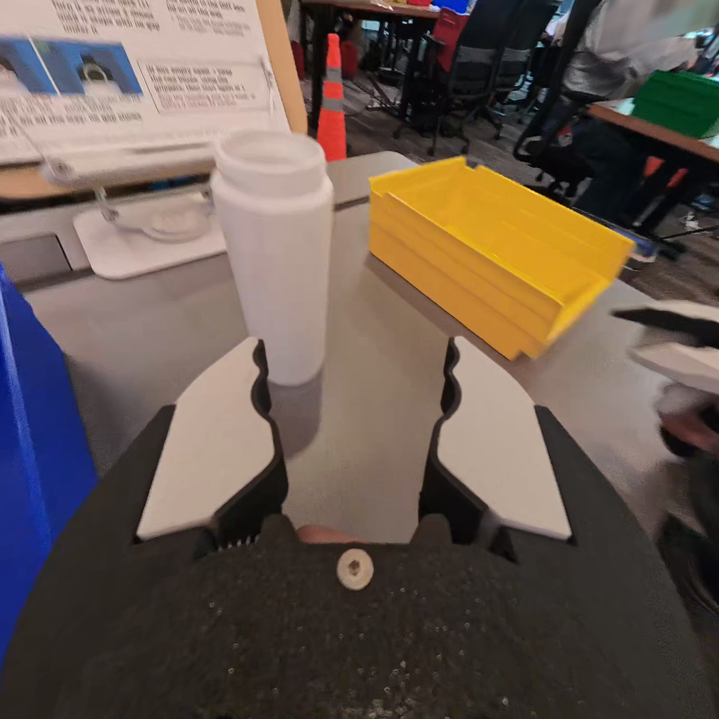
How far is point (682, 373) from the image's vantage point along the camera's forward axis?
0.20 m

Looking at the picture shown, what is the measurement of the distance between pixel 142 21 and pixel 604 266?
570 millimetres

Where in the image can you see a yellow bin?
(486,252)

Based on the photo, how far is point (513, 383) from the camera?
9.6 cm

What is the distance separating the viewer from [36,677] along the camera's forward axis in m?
0.04

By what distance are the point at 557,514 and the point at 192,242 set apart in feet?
1.62

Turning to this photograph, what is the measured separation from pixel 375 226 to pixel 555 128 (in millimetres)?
1808

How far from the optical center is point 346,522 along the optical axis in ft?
0.79

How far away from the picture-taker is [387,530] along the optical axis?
0.24 metres

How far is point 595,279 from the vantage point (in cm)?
42.0

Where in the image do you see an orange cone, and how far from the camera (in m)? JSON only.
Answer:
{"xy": [332, 97], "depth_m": 1.603}

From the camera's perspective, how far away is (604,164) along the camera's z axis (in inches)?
61.10

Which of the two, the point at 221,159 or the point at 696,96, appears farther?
the point at 696,96

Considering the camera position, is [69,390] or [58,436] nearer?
[58,436]

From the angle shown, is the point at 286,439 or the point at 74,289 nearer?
the point at 286,439

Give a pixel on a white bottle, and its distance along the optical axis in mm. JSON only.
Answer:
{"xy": [278, 252], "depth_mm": 191}

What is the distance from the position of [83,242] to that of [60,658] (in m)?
0.51

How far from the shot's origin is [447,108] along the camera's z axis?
9.295 feet

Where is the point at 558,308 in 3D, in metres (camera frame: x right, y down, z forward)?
(0.188, -0.048, 0.285)

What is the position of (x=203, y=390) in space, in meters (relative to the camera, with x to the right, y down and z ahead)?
(-0.048, 0.010, 0.092)

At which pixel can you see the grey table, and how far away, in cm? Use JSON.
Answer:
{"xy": [369, 408], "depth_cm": 30.5}
